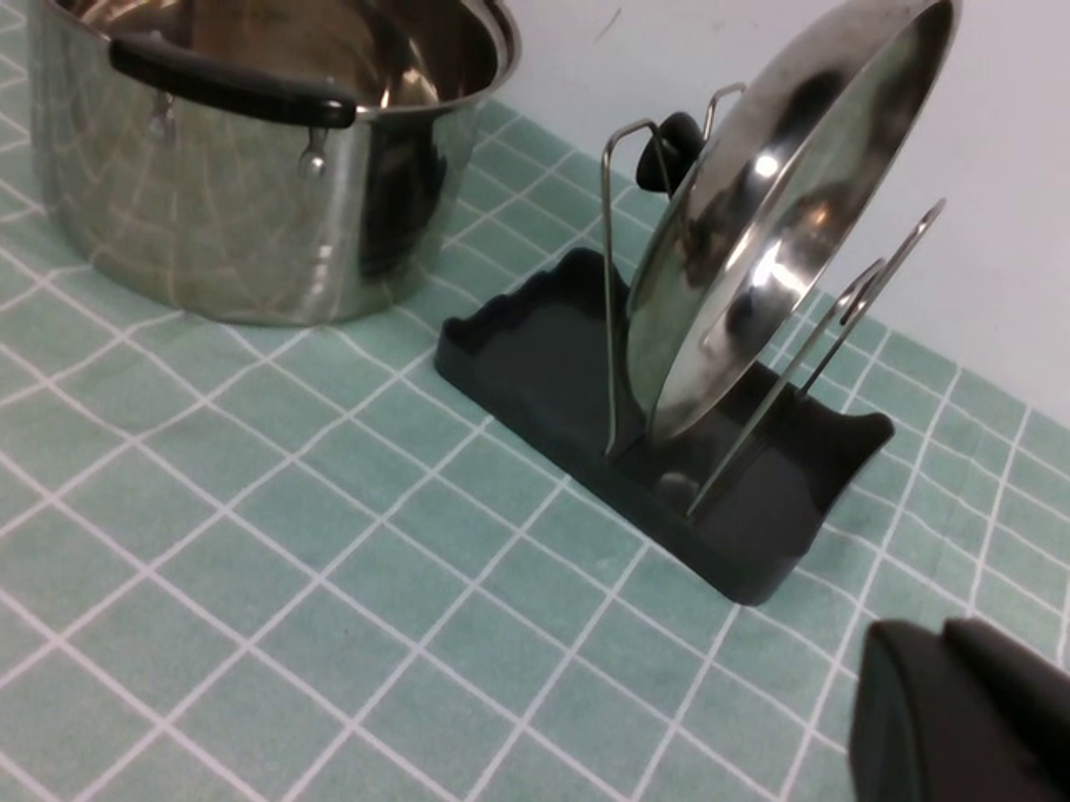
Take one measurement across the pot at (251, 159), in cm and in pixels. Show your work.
Real span ≈ 19.7 cm
Opposite edges: (35, 162), (467, 162)
Span in pixels = 467 − 35 = 432 px
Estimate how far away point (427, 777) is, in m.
0.354
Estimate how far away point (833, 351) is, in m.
0.624
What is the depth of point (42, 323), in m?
0.446
